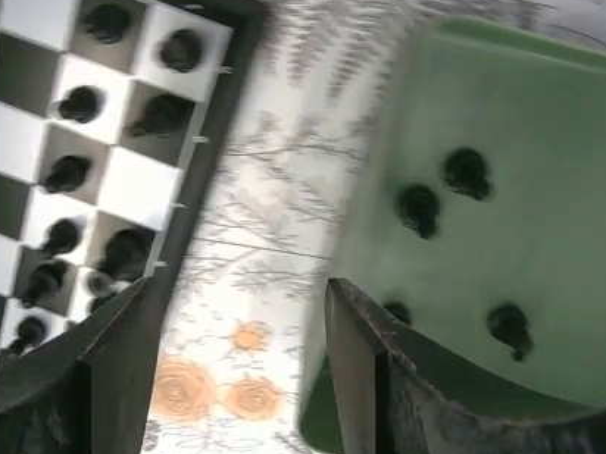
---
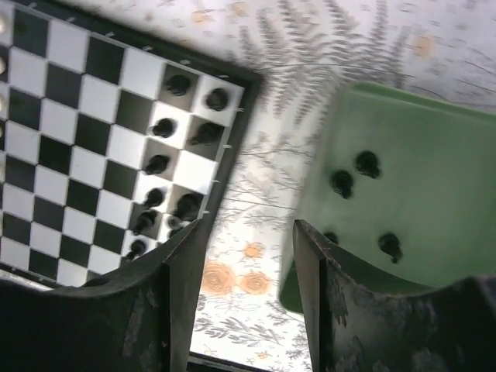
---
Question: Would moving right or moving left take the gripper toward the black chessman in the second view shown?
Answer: left

